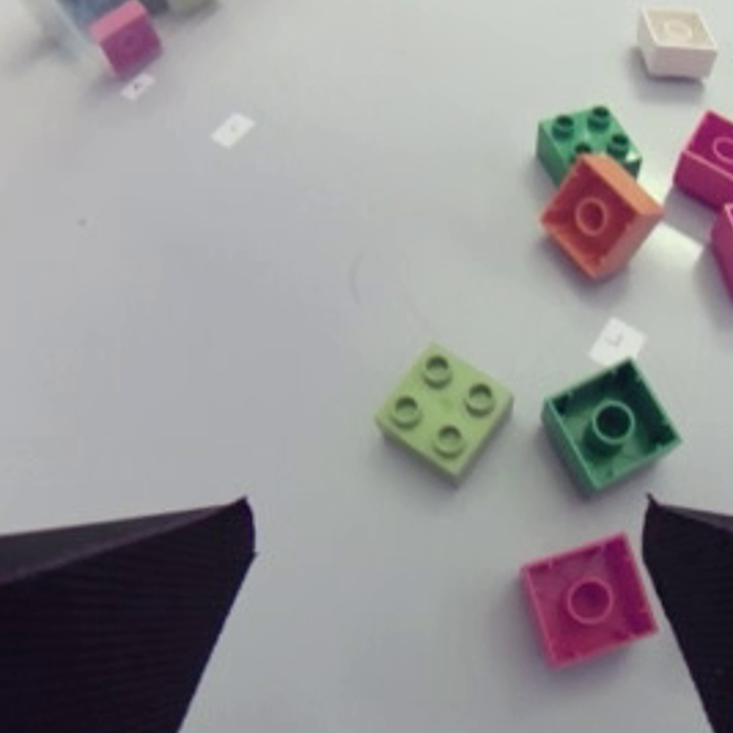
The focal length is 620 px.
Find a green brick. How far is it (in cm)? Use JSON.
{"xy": [446, 413], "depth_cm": 18.8}
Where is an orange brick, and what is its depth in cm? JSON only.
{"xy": [602, 212], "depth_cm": 21.6}
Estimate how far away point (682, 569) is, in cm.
9.3
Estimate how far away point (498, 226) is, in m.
0.24
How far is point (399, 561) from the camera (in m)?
0.19
